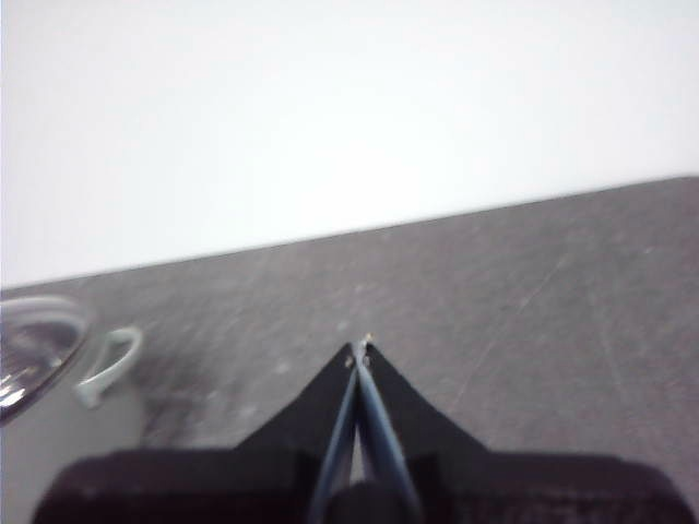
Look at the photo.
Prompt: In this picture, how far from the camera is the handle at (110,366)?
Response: The depth is 15.8 in.

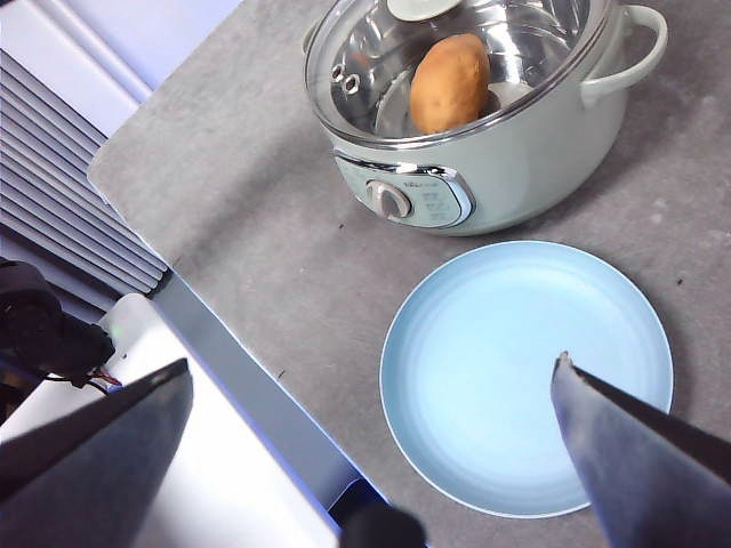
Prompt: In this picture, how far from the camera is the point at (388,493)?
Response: The depth is 15.1 in.

